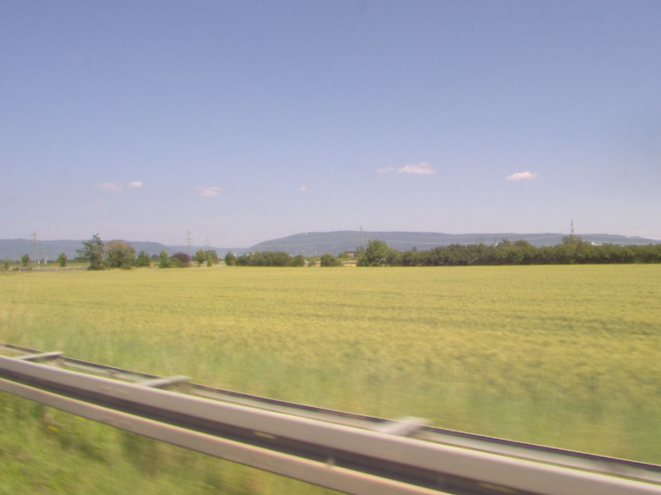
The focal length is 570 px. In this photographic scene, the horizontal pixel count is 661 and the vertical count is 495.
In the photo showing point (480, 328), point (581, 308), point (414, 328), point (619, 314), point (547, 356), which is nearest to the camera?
point (547, 356)

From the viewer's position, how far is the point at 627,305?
78.1 feet

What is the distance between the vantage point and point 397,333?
49.2 ft

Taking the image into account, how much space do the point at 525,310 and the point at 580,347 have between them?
1210cm

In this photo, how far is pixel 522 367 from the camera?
9.44 meters

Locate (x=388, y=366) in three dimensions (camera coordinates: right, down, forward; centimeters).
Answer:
(111, 218, 1065)

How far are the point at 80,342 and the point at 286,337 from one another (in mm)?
6057

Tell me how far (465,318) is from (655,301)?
11332 millimetres

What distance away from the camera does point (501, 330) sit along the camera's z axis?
55.9 ft

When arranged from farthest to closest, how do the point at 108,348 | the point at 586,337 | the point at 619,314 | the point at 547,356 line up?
1. the point at 619,314
2. the point at 586,337
3. the point at 547,356
4. the point at 108,348

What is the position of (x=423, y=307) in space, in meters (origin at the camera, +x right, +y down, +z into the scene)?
(4.39, 2.72, 26.11)

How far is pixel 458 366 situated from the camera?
10030 mm

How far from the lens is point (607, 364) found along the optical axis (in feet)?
30.8

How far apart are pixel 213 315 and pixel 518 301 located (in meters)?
14.5

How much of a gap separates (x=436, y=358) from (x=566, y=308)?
595 inches

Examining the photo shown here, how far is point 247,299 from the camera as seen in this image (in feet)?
112

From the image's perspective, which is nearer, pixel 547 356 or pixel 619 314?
pixel 547 356

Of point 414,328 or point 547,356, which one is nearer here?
point 547,356

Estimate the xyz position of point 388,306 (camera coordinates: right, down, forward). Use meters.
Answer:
(2.92, 2.80, 27.68)

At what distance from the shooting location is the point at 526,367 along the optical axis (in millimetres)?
9415

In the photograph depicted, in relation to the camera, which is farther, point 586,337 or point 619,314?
point 619,314

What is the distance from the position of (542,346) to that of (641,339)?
11.9 ft

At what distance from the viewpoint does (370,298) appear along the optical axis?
32785mm
